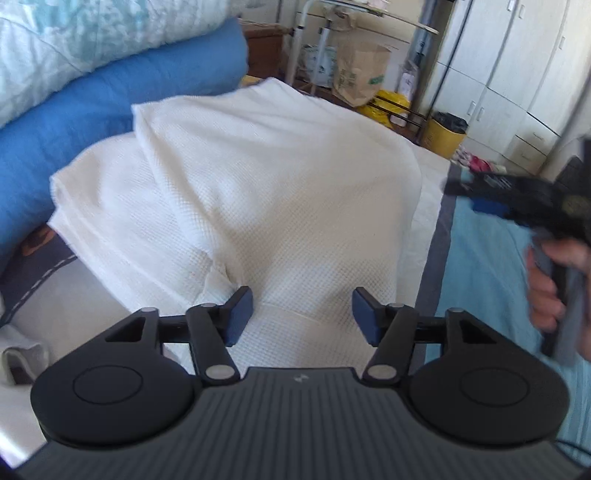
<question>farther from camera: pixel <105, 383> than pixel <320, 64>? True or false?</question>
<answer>False</answer>
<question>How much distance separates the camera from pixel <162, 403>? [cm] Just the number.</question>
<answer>4.6</answer>
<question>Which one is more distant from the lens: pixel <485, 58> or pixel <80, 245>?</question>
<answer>pixel <485, 58></answer>
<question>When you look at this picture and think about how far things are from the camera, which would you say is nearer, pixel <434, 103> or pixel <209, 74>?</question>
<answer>pixel <209, 74></answer>
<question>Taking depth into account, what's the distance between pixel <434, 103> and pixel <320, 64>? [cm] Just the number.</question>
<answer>71.5</answer>
